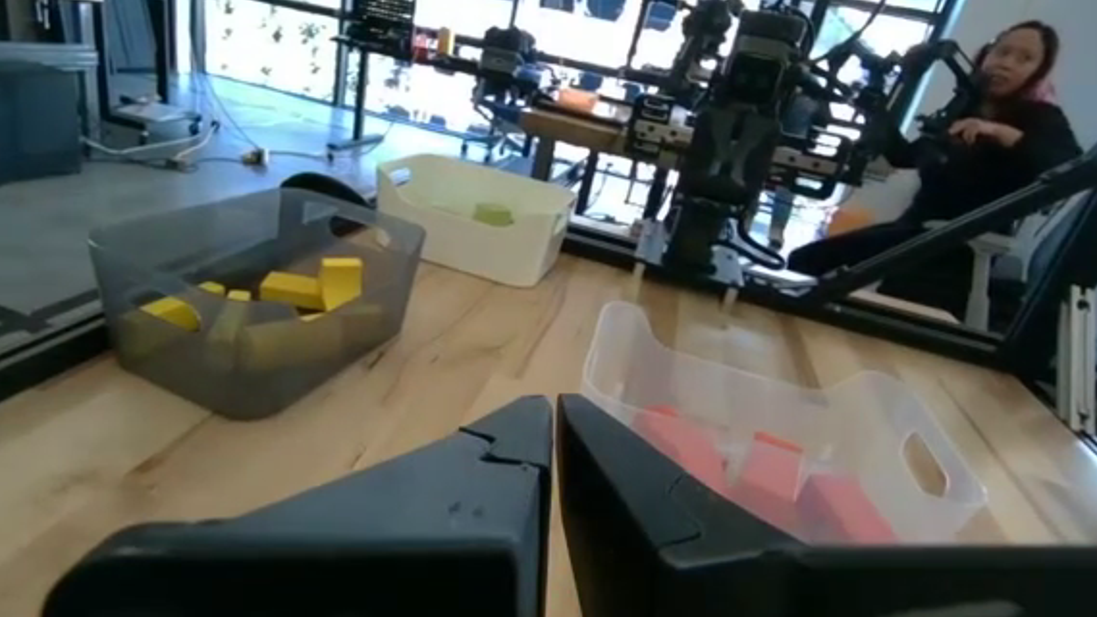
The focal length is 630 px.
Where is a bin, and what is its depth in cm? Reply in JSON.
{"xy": [247, 357], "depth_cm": 34.2}
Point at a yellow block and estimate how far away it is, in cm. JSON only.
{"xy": [342, 268], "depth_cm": 47.3}
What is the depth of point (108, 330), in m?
0.377
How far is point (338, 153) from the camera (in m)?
4.286
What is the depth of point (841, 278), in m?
0.685
